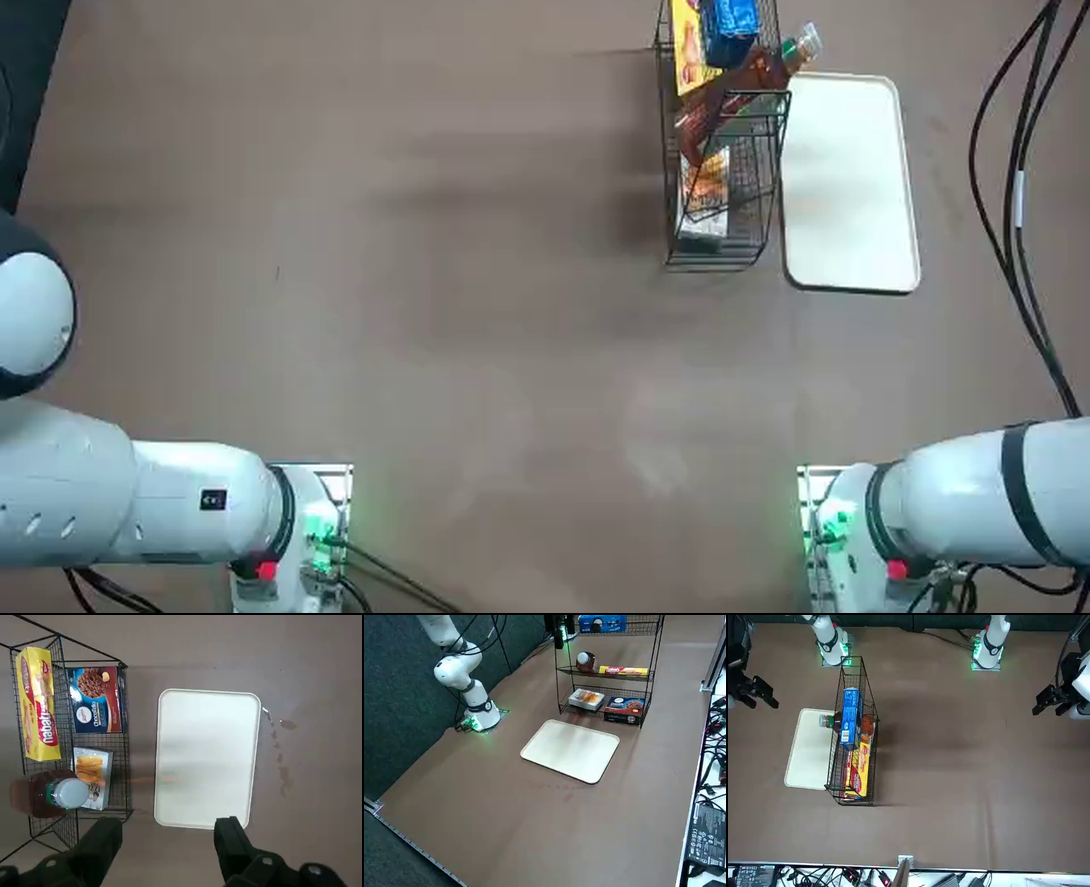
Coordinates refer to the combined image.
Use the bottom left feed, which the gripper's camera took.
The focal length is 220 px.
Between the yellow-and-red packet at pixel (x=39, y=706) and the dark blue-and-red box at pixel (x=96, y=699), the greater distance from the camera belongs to the dark blue-and-red box.
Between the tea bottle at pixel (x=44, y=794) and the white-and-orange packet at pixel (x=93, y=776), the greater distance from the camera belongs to the white-and-orange packet.
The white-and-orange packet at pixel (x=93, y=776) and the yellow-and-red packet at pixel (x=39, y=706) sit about 24.1 centimeters from each other.
